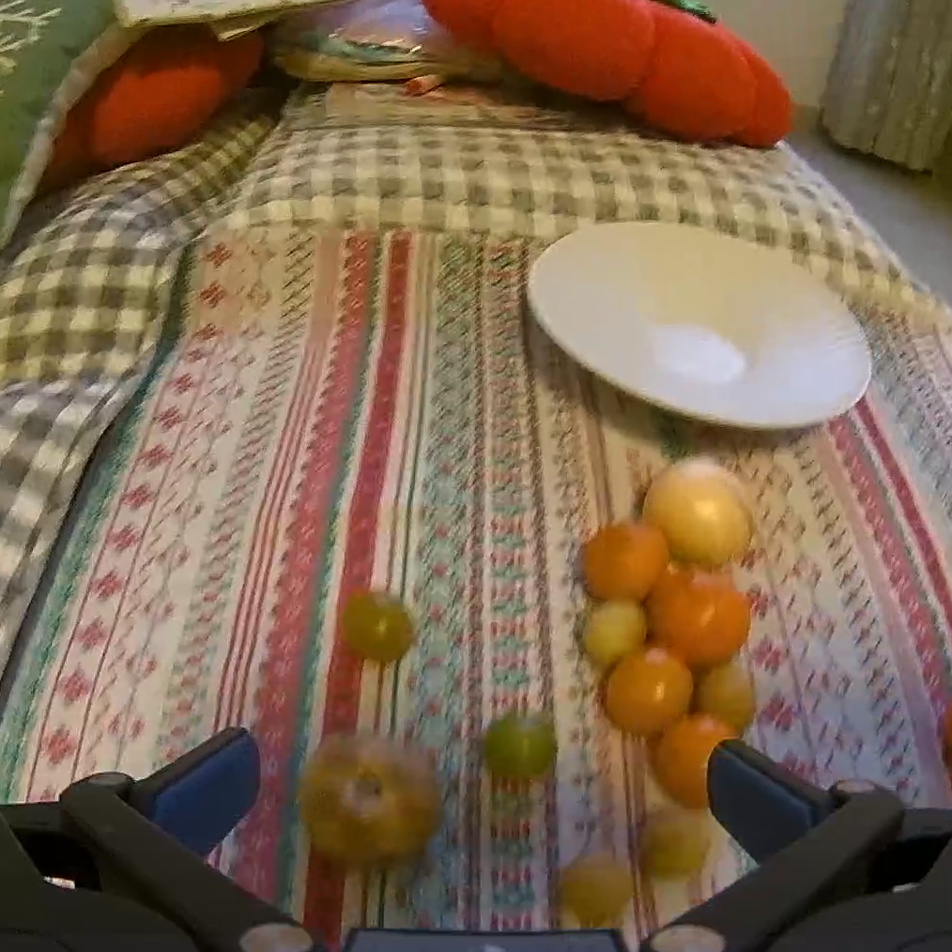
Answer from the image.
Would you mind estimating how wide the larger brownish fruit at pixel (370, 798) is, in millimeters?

It measures about 45 mm.

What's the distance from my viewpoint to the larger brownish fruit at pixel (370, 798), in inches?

Roughly 8 in from the viewpoint.

